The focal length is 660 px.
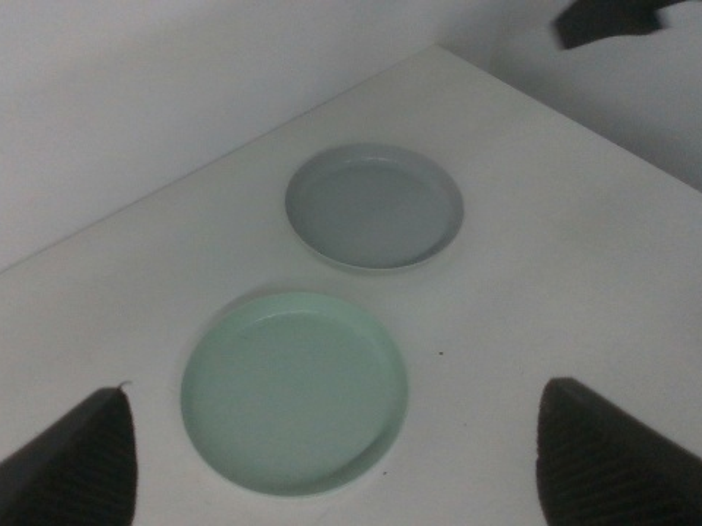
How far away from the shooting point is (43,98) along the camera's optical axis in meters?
0.571

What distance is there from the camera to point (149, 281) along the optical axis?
654 millimetres

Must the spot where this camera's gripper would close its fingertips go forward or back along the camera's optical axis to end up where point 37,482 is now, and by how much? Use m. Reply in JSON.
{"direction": "back", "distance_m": 0.037}

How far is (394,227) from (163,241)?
0.803 feet

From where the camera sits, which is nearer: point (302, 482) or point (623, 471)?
point (623, 471)

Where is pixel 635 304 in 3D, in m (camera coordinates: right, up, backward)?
(0.268, -0.039, -0.645)

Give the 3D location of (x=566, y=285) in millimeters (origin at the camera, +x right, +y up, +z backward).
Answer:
(209, -22, -657)

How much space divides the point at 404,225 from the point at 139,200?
0.294 m

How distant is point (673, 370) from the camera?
0.599 metres

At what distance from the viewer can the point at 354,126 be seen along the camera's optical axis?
825 millimetres

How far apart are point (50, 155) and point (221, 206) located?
18.6 centimetres

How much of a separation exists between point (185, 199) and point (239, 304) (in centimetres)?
16.4

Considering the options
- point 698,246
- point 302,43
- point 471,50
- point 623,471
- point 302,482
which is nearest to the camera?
point 623,471

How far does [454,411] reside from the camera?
0.565 meters

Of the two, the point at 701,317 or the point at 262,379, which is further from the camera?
the point at 701,317

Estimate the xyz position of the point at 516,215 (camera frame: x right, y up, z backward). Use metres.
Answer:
(0.177, 0.051, -0.720)

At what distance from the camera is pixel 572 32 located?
1.419 feet

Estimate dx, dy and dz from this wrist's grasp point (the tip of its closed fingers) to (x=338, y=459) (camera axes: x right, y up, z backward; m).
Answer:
(-0.007, -0.125, -0.407)

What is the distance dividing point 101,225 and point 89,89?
15.8cm

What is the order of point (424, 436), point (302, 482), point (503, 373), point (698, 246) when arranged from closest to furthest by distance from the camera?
point (302, 482) < point (424, 436) < point (503, 373) < point (698, 246)

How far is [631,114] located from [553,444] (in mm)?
899

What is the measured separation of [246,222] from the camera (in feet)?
2.330

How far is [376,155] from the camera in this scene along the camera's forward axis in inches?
30.56

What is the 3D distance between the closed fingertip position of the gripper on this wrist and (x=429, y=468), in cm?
43.6

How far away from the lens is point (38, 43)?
1.770ft

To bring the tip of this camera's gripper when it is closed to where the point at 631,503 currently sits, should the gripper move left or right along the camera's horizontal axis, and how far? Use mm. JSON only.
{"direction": "right", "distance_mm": 40}

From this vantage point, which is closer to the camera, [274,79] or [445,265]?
[445,265]
